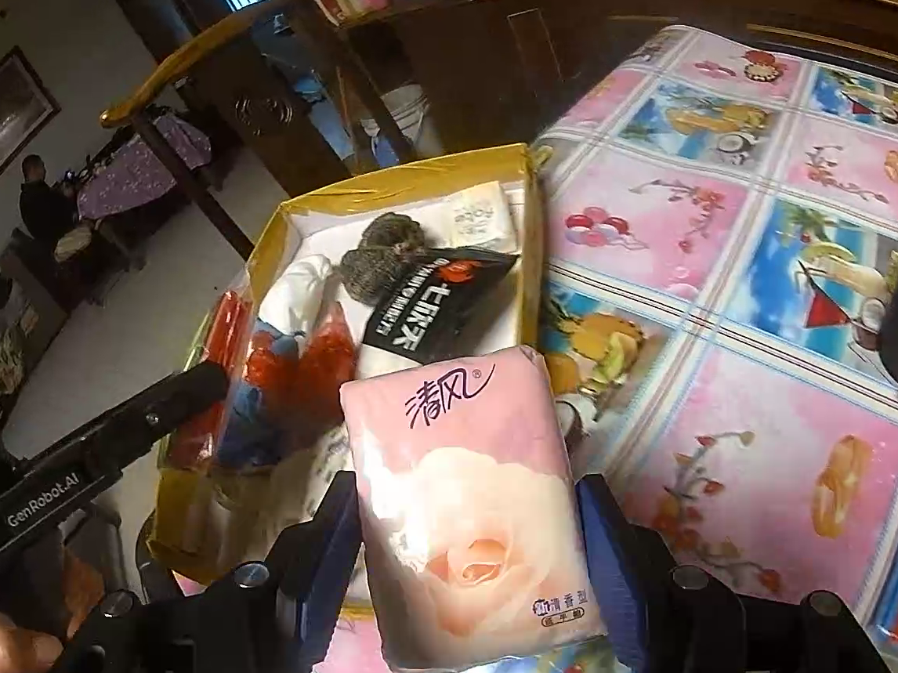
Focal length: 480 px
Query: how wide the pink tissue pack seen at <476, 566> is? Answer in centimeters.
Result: around 5cm
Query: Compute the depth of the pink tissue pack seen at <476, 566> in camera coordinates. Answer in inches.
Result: around 4in
